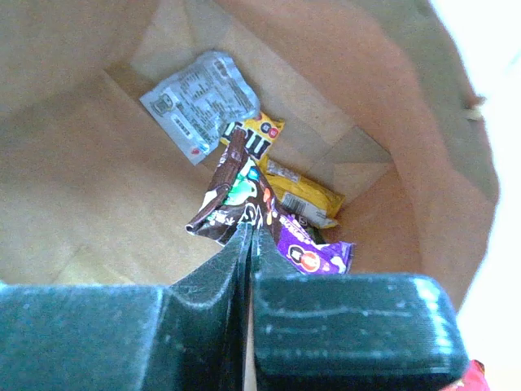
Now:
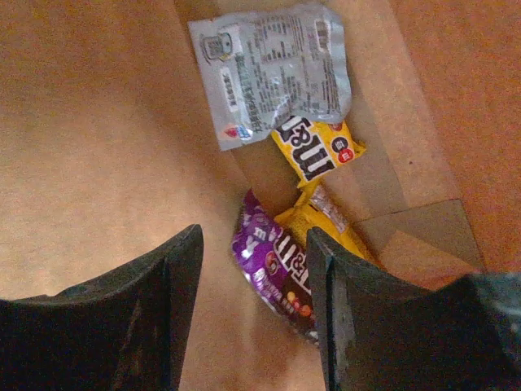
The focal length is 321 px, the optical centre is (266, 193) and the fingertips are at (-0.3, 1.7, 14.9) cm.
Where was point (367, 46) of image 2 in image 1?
[251, 61]
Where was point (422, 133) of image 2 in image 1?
[313, 96]
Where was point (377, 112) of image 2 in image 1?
[279, 96]
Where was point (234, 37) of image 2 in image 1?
[170, 94]
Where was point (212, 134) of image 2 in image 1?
[184, 158]
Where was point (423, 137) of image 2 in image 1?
[314, 98]
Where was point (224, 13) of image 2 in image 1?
[157, 83]
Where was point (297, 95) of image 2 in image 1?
[223, 110]
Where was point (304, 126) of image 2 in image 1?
[239, 127]
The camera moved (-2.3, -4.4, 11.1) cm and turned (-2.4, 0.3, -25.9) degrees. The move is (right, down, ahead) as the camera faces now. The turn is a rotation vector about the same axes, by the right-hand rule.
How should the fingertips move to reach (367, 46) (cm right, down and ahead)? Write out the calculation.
Match in image 1: (251, 61)
Lens distortion: small
Corrected for the turn = (251, 61) rotated by (2.4, -0.3, 25.9) degrees = (312, 52)
Parallax in x = 312 - 367 = -55 px
Pixels from centre = 312 - 266 = 46 px
Depth = (focal length · move right - pixels from centre · move ahead) / parallax = (321 · (-2.3) - 46 · 11.1) / (-55) = (-738.3 - 510.6) / (-55) = -1248.9 / (-55) = 22.7 cm
Right of the camera = (x - centre x) · depth / focal length = (367 - 266) · 22.7 / 321 = 7.1 cm
Down from the camera = (y - centre y) · depth / focal length = (46 - 193) · 22.7 / 321 = -10.4 cm
Offset = (right, down, depth) - fingertips = (7.1, -10.4, 22.7) - (-0.3, 1.7, 14.9) = (7.4, -12.1, 7.8) cm
Is that point where the fingertips would close? no
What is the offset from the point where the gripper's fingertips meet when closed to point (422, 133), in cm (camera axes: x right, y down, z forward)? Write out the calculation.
Match in image 1: (313, 96)
Lens distortion: small
Corrected for the turn = (313, 96) rotated by (2.4, -0.3, 25.9) degrees = (353, 112)
Parallax in x = 353 - 422 = -69 px
Pixels from centre = 353 - 266 = 87 px
Depth = (focal length · move right - pixels from centre · move ahead) / parallax = (321 · (-2.3) - 87 · 11.1) / (-69) = (-738.3 - 965.7) / (-69) = -1704 / (-69) = 24.7 cm
Right of the camera = (x - centre x) · depth / focal length = (422 - 266) · 24.7 / 321 = 12.0 cm
Down from the camera = (y - centre y) · depth / focal length = (133 - 193) · 24.7 / 321 = -4.6 cm
Offset = (right, down, depth) - fingertips = (12.0, -4.6, 24.7) - (-0.3, 1.7, 14.9) = (12.3, -6.3, 9.8) cm
Is that point where the fingertips would close? no
